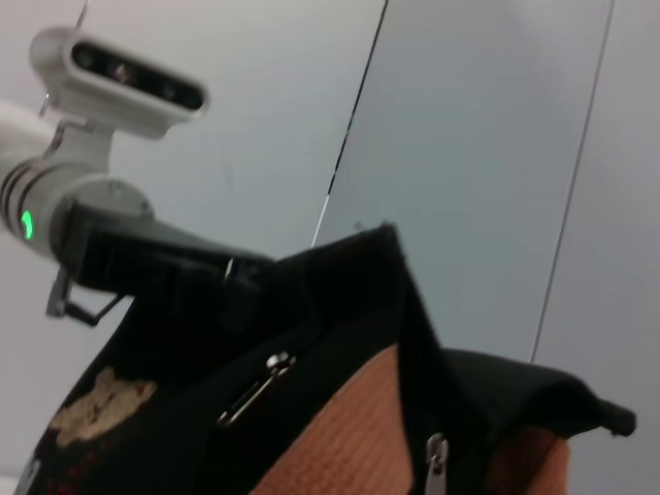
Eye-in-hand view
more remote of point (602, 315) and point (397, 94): Point (397, 94)
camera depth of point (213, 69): 85 cm
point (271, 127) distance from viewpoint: 92 cm
